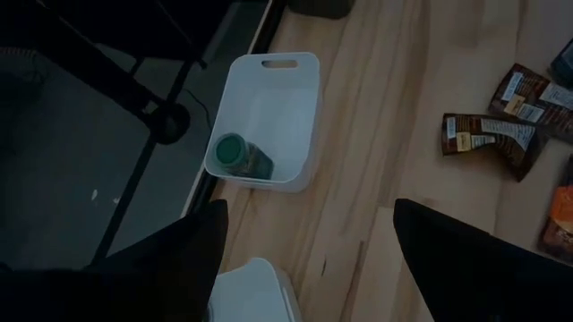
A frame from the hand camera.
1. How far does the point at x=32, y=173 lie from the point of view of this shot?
Approx. 1.803 m.
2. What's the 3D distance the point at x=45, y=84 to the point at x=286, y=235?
Approx. 2.539 m.
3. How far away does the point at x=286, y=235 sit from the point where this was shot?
Approx. 0.408 m.
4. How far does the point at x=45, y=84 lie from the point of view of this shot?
Approx. 2.094 m.
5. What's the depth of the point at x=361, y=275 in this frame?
Approx. 0.364 m.
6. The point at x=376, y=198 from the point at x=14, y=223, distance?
Approx. 2.192 m.
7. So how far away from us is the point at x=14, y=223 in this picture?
Approx. 1.696 m.
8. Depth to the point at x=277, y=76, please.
Approx. 0.463 m.
